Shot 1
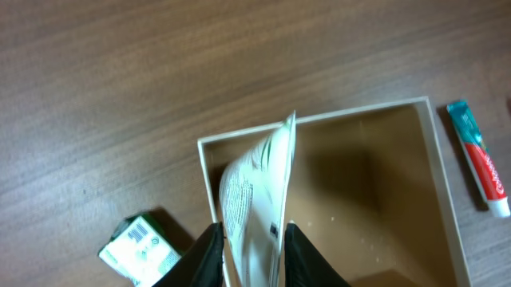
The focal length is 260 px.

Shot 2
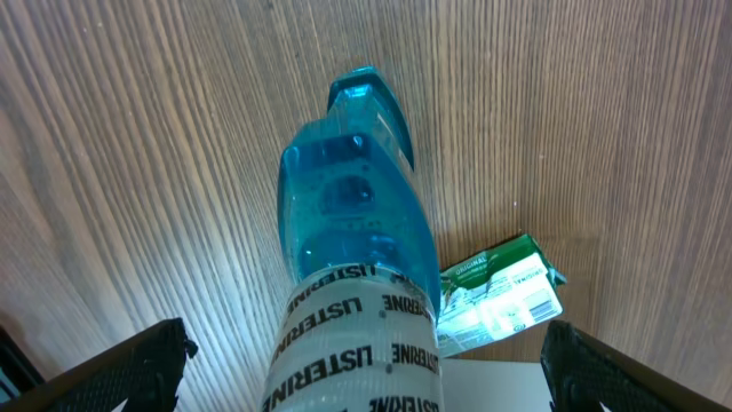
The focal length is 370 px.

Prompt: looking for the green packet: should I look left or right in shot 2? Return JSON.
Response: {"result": "right"}

